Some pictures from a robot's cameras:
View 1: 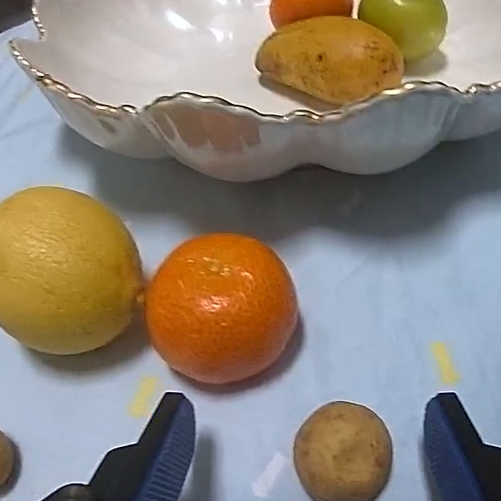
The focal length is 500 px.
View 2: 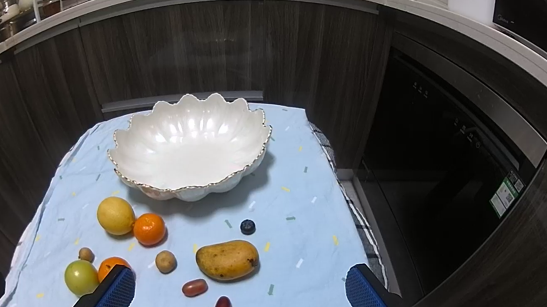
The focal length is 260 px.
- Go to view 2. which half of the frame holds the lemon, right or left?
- left
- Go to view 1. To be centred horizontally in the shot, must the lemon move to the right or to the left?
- right
